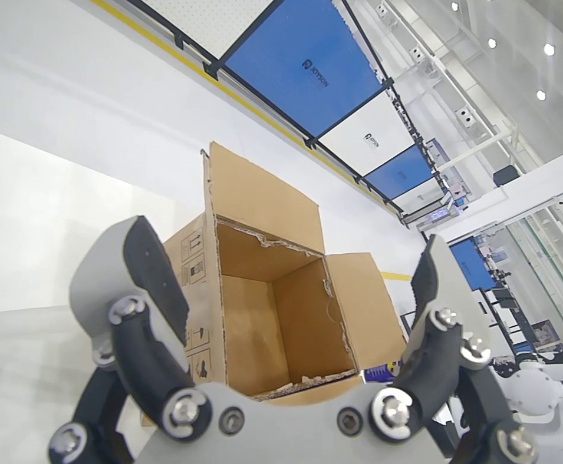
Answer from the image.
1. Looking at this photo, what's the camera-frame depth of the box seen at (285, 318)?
approximately 0.62m
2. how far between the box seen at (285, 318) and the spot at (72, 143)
approximately 1.14m
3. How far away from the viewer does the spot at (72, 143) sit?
approximately 1.13m
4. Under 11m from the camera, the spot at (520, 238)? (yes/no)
yes
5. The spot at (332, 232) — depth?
approximately 2.74m
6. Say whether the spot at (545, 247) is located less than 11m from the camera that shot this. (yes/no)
yes
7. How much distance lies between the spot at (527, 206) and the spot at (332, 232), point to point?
approximately 4.30m
